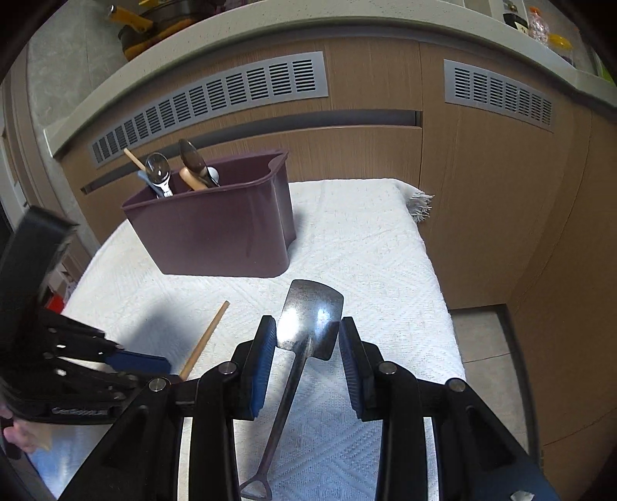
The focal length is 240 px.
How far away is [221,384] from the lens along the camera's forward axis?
0.224 ft

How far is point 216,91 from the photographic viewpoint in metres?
0.301

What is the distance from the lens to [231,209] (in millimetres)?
187

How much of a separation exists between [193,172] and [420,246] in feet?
0.833

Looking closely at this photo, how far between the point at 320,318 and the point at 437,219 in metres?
0.406

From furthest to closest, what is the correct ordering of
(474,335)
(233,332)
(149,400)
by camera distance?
(474,335)
(233,332)
(149,400)

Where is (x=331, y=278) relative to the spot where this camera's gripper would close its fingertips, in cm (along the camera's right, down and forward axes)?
(2.2, -2.1, 9.5)

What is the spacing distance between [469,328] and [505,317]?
0.577 feet

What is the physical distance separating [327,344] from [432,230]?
0.417 m

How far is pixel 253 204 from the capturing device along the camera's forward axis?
0.183 metres

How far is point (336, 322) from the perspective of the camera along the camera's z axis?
0.414ft

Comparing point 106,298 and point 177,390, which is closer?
point 177,390

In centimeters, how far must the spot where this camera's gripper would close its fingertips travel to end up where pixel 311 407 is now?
6.2

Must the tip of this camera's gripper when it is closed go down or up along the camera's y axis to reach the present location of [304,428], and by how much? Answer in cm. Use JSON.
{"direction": "down", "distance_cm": 7.2}

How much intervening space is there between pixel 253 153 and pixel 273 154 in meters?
0.027

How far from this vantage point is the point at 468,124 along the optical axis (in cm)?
28.5

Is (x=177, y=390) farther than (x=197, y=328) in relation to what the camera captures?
No

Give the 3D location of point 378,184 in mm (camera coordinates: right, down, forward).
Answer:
(115, -125, 359)

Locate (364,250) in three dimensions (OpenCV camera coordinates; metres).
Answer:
(0.061, -0.012, 0.248)

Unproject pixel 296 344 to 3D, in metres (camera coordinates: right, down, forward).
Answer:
(-0.006, 0.043, 0.119)

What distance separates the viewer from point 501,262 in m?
0.465

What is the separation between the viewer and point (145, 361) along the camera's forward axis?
0.141 m

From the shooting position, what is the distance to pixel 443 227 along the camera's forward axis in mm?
431

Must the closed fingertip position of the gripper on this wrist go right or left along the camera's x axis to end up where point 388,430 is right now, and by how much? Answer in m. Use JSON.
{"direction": "right", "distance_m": 0.021}

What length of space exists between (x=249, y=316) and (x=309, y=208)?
0.603 ft

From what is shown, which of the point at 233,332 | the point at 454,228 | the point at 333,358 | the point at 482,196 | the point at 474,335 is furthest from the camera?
the point at 474,335

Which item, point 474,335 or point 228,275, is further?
point 474,335
